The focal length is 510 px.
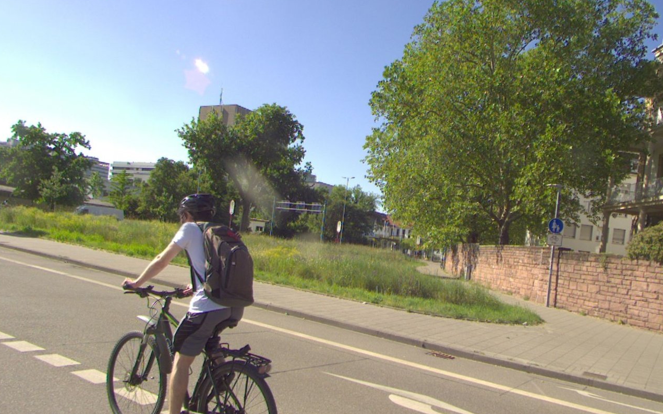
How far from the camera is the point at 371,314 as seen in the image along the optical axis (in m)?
12.0

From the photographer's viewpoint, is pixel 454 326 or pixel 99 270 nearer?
pixel 454 326

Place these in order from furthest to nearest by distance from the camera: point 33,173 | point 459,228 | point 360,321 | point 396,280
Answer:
point 33,173 > point 459,228 > point 396,280 > point 360,321

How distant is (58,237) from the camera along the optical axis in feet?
76.6

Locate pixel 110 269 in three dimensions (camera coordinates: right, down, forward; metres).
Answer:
(-6.45, 1.81, 15.61)

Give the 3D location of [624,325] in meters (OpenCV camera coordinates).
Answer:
(9.56, 3.68, 15.88)

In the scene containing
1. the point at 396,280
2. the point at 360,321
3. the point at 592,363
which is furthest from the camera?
the point at 396,280

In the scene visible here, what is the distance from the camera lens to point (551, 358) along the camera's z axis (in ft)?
29.4

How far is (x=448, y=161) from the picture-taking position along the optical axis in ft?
101

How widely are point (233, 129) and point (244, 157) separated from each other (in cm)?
301

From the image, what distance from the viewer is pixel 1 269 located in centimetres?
1322

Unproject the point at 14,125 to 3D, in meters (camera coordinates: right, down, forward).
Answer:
(-38.95, -9.49, 68.08)

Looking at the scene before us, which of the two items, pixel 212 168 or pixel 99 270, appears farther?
pixel 212 168

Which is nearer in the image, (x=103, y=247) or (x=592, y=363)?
(x=592, y=363)

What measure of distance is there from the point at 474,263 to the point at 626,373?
889 inches

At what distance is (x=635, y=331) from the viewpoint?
14.3m

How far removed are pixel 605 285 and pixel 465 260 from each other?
55.2ft

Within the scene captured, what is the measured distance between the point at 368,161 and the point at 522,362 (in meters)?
38.4

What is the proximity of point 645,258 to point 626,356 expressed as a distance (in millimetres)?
6865

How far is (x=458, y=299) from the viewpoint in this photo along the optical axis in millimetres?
14590

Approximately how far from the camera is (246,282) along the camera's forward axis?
3.17 metres

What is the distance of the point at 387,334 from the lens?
32.4ft

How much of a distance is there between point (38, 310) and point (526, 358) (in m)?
8.11
